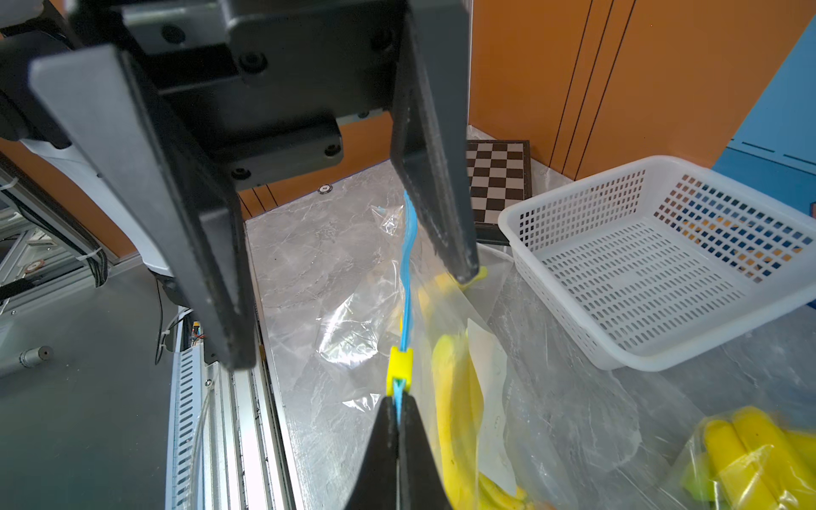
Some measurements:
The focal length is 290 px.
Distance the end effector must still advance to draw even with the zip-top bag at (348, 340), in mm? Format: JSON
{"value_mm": 293}
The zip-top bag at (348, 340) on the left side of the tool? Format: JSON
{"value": true}
